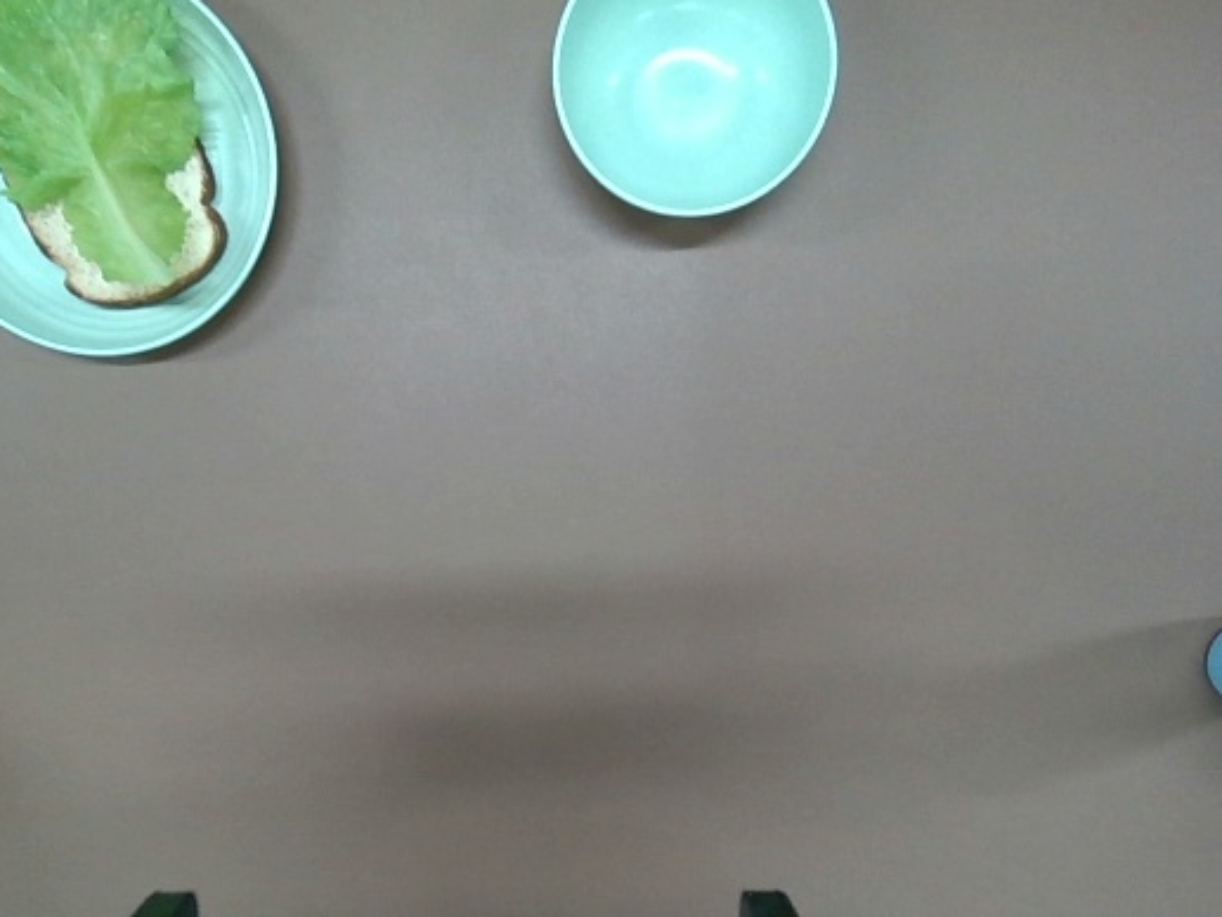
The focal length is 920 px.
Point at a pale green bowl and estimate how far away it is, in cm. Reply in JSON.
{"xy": [691, 95], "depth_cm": 47.5}
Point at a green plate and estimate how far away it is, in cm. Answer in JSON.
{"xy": [237, 202], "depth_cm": 49.1}
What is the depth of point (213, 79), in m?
0.478
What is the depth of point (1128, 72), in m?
0.476
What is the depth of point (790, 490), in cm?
52.1
